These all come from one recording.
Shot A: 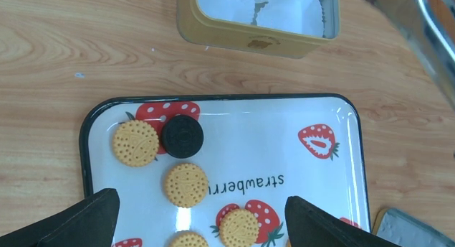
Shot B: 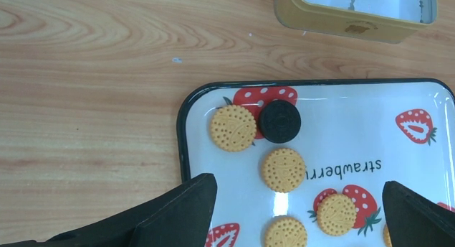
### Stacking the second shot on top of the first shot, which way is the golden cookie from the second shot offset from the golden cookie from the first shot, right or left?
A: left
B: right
B

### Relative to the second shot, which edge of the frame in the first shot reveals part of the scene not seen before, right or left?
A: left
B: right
B

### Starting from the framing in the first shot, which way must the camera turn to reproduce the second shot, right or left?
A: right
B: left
B

